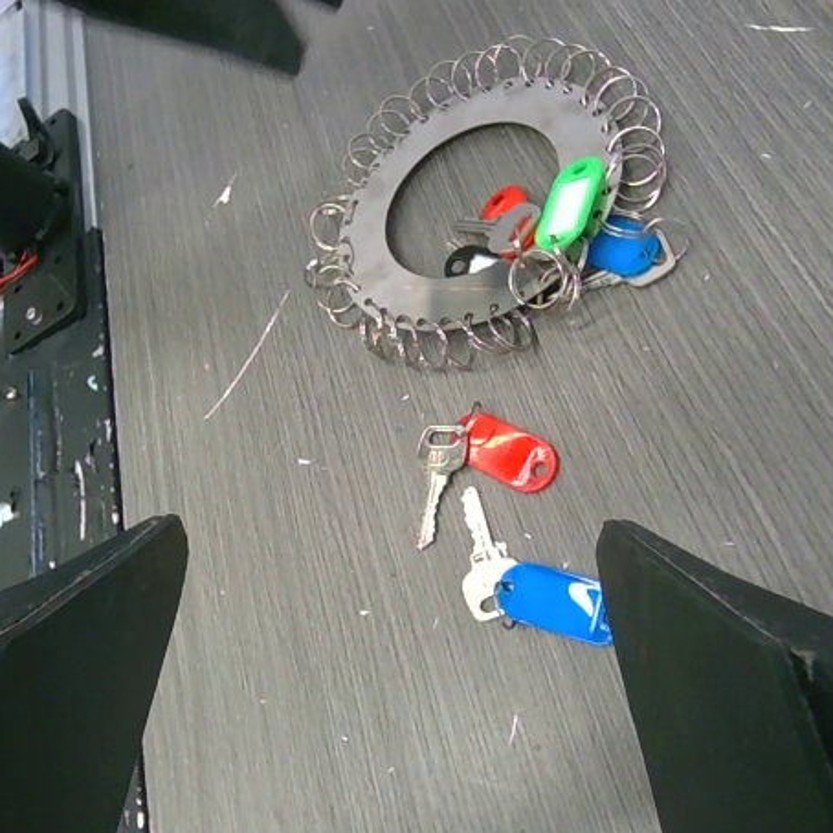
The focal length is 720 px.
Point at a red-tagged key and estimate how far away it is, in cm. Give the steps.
Location: (522, 459)
Opposite edges: (468, 432), (552, 477)
Size in pixels = √((552 − 468)² + (477 − 432)²) = 95 px
Real size ≈ 4.0 cm
Depth = focal length × real size / size in pixels = 720 × 4.0 / 95 = 30.3 cm
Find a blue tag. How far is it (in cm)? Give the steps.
Location: (545, 597)
Opposite edges: (549, 632), (566, 572)
Size in pixels = √((566 − 549)² + (632 − 572)²) = 62 px
Real size ≈ 2.2 cm
Depth = focal length × real size / size in pixels = 720 × 2.2 / 62 = 25.5 cm
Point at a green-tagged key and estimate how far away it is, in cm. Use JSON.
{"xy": [575, 197], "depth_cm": 28.8}
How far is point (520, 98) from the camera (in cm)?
34.4
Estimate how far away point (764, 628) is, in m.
0.087
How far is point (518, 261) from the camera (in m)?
0.306
